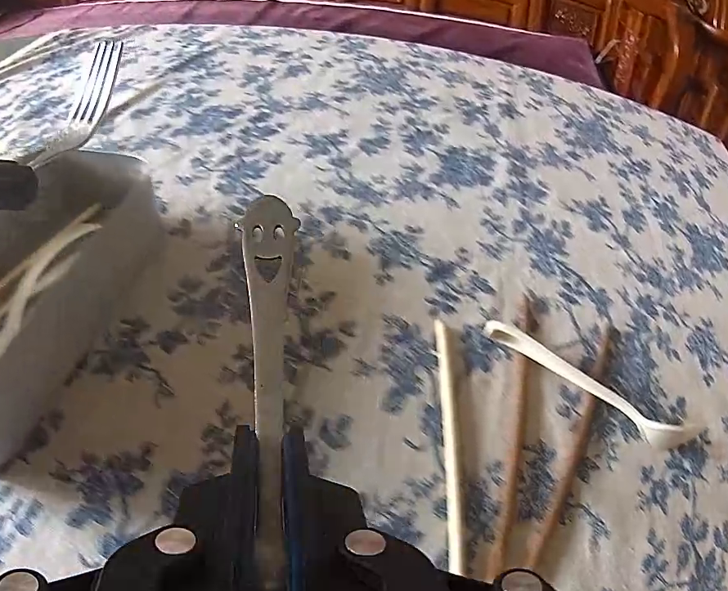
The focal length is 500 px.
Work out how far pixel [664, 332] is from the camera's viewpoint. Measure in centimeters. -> 29.9
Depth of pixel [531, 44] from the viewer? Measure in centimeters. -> 97.8
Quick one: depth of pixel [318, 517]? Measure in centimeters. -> 8.7
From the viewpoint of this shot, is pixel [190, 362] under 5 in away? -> No
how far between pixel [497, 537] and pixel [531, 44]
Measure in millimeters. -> 1066
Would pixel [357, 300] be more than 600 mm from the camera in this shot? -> No
